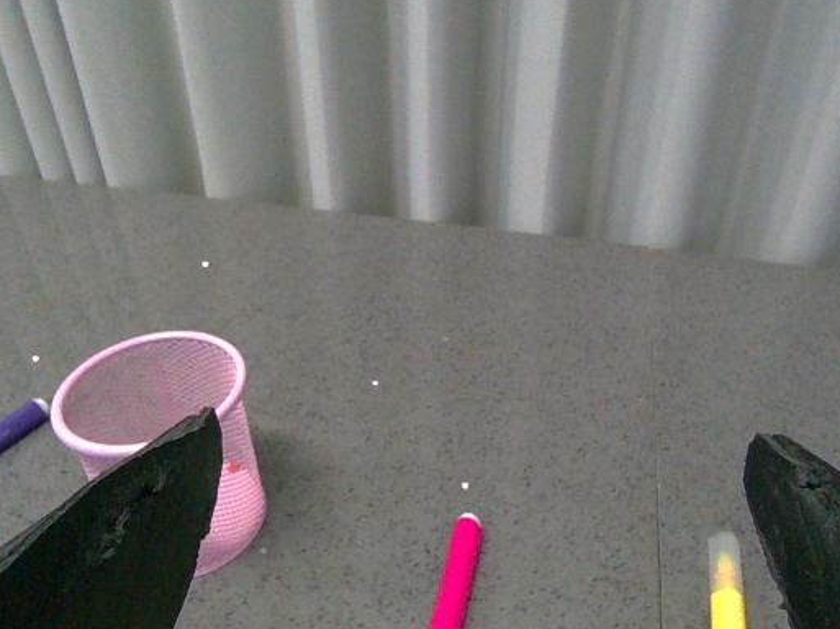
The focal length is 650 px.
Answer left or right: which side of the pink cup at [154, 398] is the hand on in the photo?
Right

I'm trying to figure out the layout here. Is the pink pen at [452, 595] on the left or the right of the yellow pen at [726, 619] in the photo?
Left

